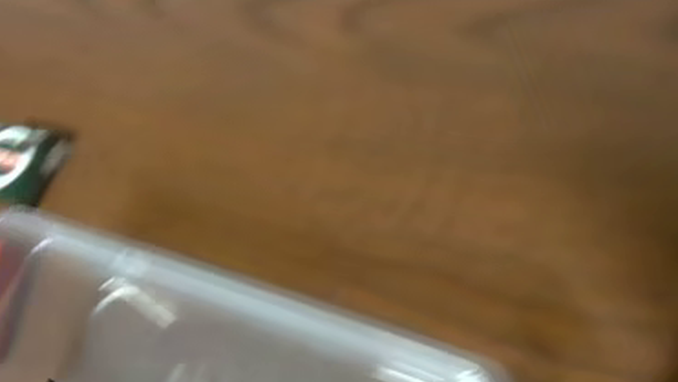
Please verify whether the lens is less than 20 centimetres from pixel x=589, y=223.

Nope

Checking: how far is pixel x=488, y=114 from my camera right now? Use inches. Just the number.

15.9

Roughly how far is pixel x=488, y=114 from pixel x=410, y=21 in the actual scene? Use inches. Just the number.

4.2

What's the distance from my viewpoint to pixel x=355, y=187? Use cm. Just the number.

41.0

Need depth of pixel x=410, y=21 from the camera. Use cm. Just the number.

46.0

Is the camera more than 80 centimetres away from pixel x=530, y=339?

Nope

